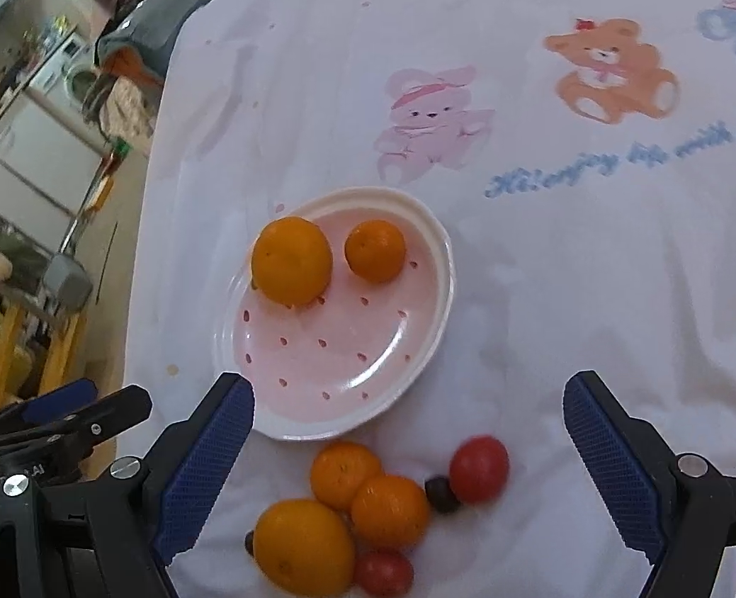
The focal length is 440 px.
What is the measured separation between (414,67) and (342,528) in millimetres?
406

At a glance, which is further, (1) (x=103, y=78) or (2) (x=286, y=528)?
(1) (x=103, y=78)

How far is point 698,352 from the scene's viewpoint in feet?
0.592

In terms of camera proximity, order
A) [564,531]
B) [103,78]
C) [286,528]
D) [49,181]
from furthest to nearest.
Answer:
[49,181] → [103,78] → [286,528] → [564,531]

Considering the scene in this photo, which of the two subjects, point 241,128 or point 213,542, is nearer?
point 213,542

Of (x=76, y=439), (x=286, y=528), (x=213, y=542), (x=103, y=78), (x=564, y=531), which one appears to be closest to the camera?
(x=76, y=439)

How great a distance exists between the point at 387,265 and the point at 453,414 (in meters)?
0.109

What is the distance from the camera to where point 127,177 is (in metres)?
2.040

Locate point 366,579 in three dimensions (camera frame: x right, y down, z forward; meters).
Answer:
(-0.004, 0.149, 0.198)

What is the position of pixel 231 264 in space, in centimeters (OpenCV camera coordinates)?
(-12.4, -2.9, 38.2)

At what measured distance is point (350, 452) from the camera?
0.800 feet

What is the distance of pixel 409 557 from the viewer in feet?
0.693

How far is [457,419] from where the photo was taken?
0.796 feet

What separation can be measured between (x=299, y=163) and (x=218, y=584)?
0.368 metres

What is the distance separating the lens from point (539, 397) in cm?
22.1

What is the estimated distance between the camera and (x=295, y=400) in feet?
0.974

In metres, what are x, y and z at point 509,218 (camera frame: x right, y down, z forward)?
(0.093, -0.053, 0.274)

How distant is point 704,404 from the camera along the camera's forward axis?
0.169 m

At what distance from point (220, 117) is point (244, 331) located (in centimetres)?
28.7

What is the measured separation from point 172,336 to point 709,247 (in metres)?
0.405

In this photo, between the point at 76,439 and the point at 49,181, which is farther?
the point at 49,181

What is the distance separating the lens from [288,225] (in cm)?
31.3

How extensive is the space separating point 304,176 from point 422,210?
0.150m
